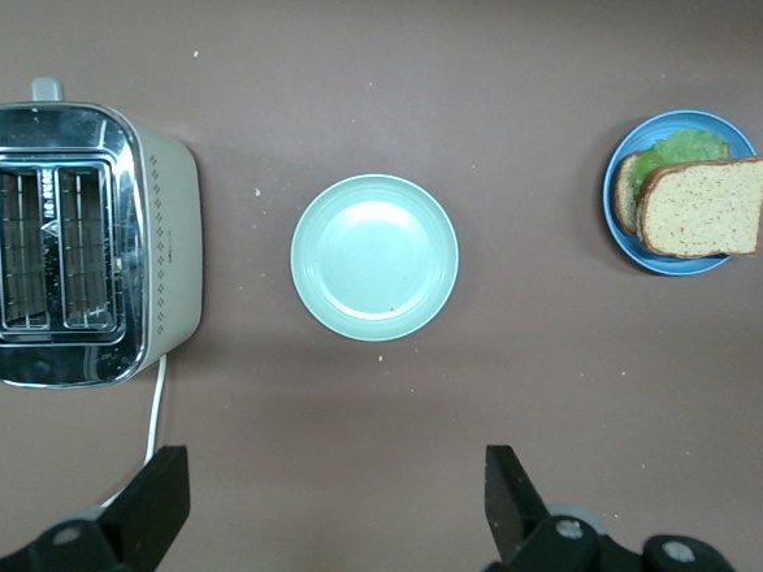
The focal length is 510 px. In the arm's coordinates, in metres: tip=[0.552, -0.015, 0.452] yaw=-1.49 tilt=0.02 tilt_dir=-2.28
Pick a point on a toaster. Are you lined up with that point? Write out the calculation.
Toaster: pixel (78, 198)
Going straight down, the gripper lands at: (356, 278)
Offset right in the image ~ -0.242 m
Offset up in the image ~ 0.097 m
Image right, in the arm's axes = (cos(yaw), sin(yaw)) = (cos(-1.49), sin(-1.49)) = (0.081, -0.997)
Image up, in the arm's axes = (-sin(yaw), cos(yaw)) = (0.997, 0.081)
Move = offset right * image right + offset up * image up = -0.242 * (0.081, -0.997) + 0.097 * (0.997, 0.081) = (0.077, 0.249) m
Target = tip + move = (0.552, -0.015) + (0.077, 0.249) = (0.629, 0.234) m
Distance to move = sqrt(0.077**2 + 0.249**2) = 0.261 m
Lined up (within 0.02 m)? 0.261 >= 0.02, so no
